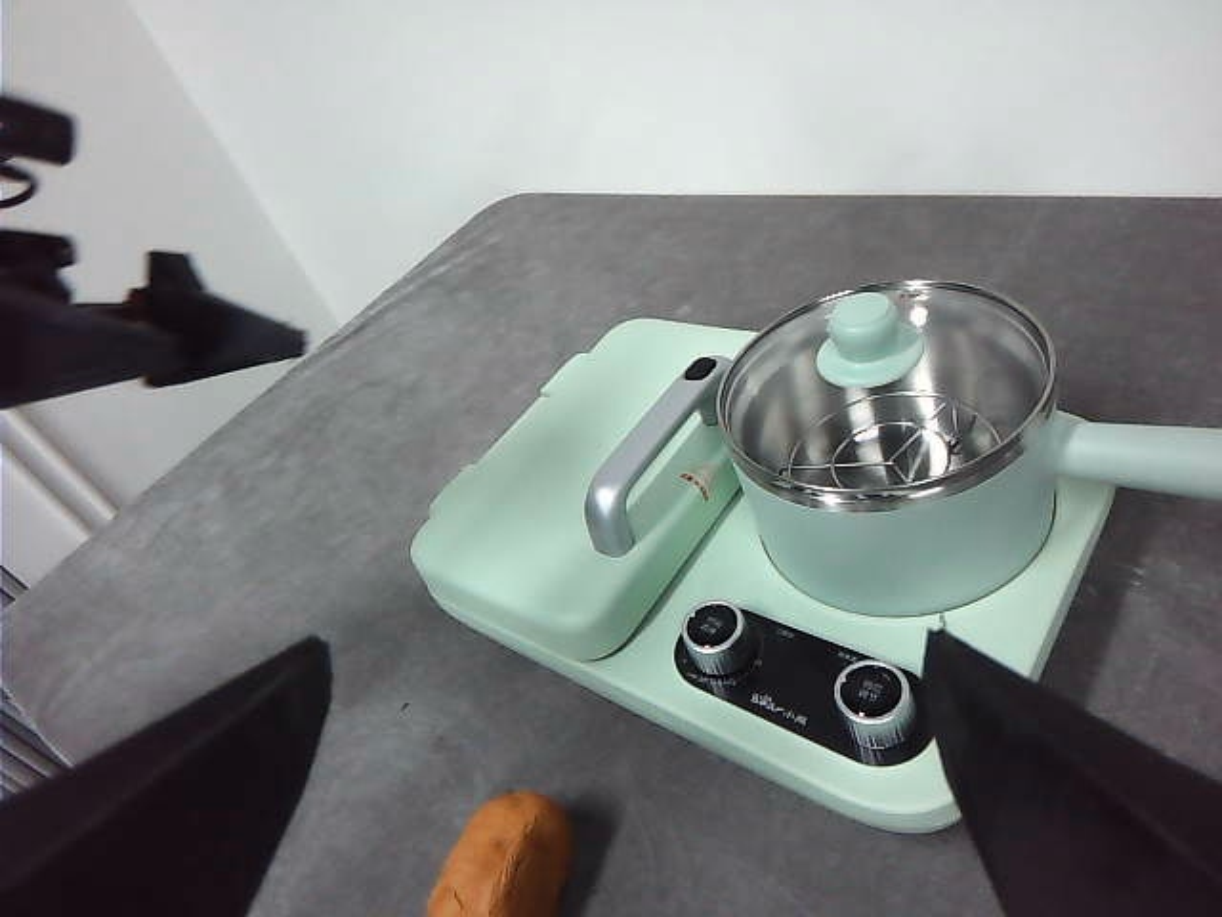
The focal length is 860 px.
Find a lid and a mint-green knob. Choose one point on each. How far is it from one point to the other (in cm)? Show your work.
Lid: at (892, 392), depth ≈ 42.0 cm
Mint-green knob: at (871, 344), depth ≈ 39.6 cm
Gap in the image plane ≈ 2.6 cm
Depth gap = 42.0 − 39.6 = 2.4 cm
Straight-line distance = √(gap in the image plane² + depth gap²) = √(2.6² + 2.4²) = 3.5 cm
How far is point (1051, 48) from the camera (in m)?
0.662
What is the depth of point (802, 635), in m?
0.432
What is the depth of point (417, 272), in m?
1.065
